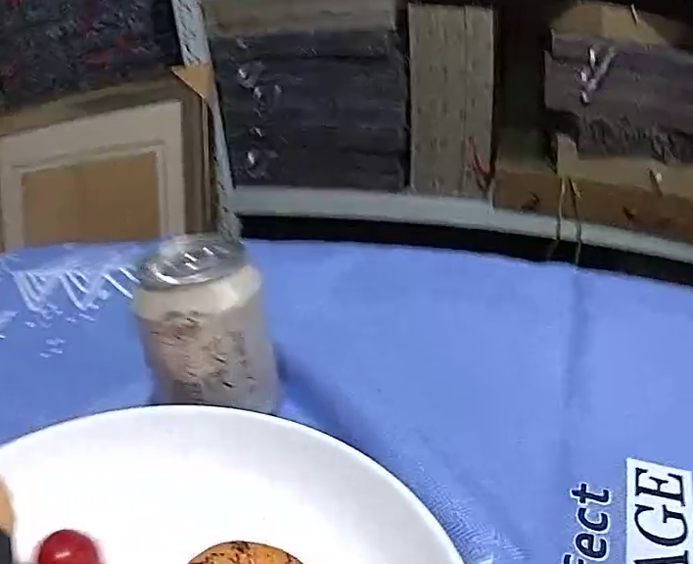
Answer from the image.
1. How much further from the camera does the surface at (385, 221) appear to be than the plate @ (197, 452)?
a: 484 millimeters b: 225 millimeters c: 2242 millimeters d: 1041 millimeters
d
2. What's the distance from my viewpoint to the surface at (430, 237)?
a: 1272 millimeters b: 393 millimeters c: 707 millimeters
a
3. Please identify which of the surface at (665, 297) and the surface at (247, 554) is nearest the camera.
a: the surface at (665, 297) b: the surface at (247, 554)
b
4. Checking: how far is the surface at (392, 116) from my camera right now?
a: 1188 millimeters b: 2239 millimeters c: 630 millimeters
a
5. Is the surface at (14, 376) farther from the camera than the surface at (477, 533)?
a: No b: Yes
b
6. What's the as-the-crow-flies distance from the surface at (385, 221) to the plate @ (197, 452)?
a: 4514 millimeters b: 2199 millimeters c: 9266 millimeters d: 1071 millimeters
d
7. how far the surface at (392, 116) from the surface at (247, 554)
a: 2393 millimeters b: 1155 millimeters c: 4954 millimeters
b
